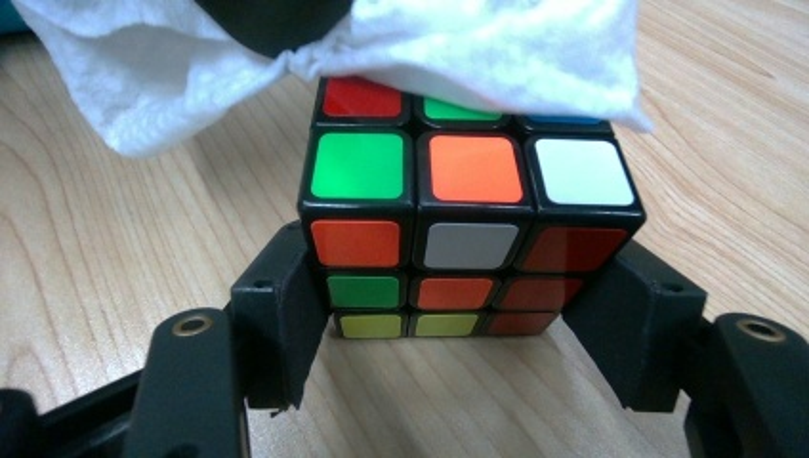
Is the cube near (468, 220) skinnier than 10 centimeters?
=> Yep.
Image-space vertical direction of the cube near (468, 220) relative to the wipe near (430, 44): up or down?
=> Down.
